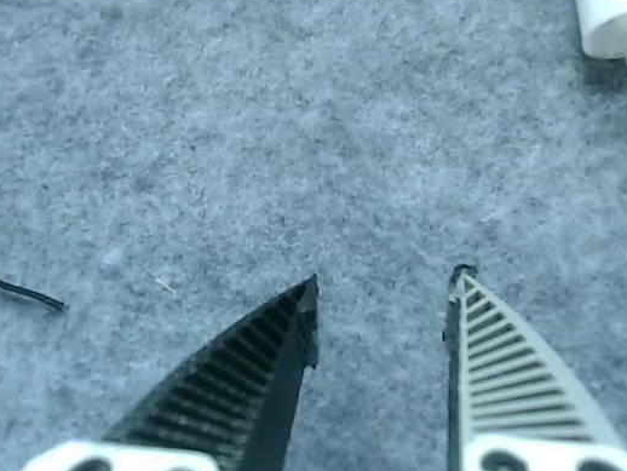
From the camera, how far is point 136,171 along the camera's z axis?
149 mm

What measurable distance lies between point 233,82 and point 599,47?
97 mm

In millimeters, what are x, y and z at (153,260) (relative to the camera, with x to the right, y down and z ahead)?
(-41, 6, 143)

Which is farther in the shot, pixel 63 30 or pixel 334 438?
pixel 63 30

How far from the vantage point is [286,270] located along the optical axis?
138 millimetres

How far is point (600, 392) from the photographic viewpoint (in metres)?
0.123

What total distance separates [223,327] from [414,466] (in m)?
0.055

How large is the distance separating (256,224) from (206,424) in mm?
66

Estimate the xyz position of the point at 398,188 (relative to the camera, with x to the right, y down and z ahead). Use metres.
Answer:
(0.022, -0.012, 0.138)

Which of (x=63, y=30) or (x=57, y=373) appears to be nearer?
(x=57, y=373)

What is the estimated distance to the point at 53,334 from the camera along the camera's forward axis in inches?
5.62

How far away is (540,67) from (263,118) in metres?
0.074

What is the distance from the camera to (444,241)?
0.134 meters

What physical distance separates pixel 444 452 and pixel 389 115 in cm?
8.3

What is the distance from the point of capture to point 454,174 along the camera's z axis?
137mm

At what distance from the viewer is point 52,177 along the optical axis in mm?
152

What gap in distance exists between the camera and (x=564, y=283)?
0.129 meters

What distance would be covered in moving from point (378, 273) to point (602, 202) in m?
0.057

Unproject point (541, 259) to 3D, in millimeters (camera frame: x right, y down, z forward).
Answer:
(55, 6, 130)

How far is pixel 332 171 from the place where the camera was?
0.141 m
